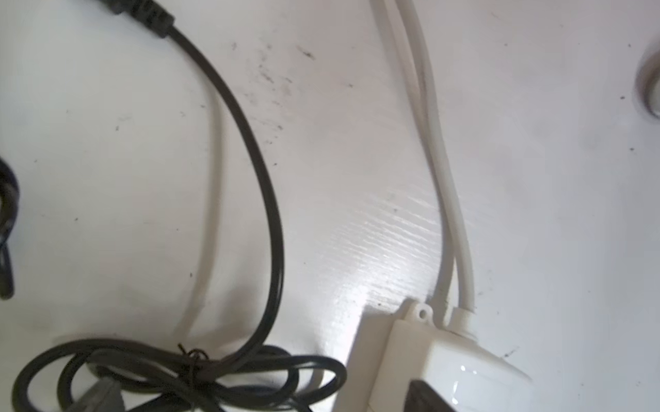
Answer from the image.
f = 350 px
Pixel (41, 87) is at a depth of 12 cm.
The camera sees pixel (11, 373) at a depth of 11 cm.
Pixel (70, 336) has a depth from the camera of 12 cm.
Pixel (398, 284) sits 17 cm from the camera.
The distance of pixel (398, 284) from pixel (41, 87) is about 17 cm.
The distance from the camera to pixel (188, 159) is 14 cm.
